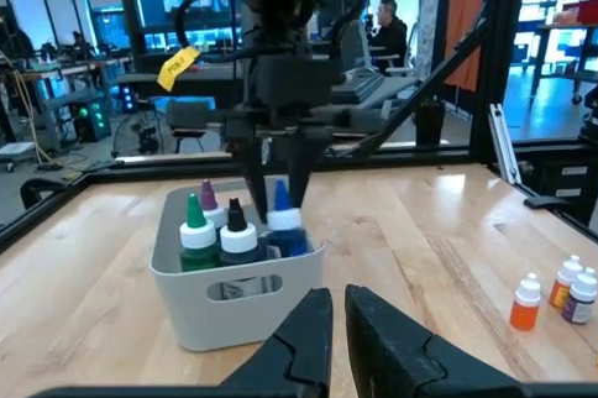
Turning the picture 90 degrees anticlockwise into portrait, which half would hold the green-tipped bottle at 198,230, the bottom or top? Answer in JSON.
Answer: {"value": "bottom"}
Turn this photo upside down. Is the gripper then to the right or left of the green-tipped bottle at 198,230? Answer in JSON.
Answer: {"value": "left"}
